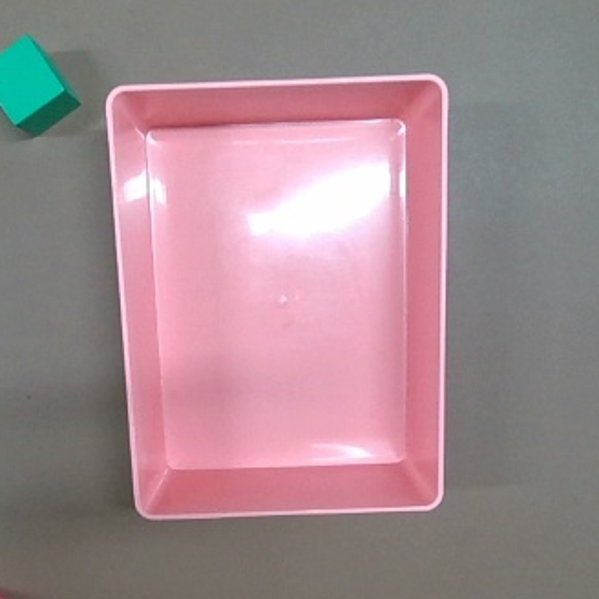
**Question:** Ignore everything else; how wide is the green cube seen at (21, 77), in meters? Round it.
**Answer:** roughly 0.05 meters

